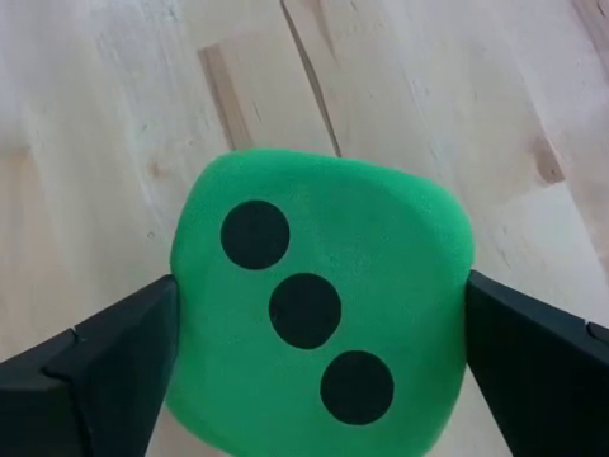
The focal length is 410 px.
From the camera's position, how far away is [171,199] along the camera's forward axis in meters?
0.182

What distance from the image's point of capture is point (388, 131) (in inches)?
7.20

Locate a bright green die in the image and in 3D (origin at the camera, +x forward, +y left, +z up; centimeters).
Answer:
(321, 254), at (9.9, -0.4, -0.6)

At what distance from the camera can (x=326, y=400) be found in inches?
3.84

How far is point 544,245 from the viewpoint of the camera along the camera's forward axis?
0.178m

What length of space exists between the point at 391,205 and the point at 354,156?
8.7cm

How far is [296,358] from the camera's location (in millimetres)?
98

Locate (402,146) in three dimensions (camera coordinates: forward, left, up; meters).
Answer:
(0.182, -0.043, 0.036)

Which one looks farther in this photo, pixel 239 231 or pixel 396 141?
pixel 396 141

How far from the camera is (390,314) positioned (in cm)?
9.7

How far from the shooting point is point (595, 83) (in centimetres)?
18.3

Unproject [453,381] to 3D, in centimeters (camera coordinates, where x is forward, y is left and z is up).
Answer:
(9.8, -3.5, -3.6)

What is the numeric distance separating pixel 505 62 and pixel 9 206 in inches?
9.16

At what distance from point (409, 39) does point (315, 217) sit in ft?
0.417

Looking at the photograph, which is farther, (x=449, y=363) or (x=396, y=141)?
(x=396, y=141)

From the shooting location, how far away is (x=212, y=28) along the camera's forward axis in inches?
7.40

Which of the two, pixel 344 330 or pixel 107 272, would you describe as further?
pixel 107 272

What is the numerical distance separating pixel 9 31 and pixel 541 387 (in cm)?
24.8
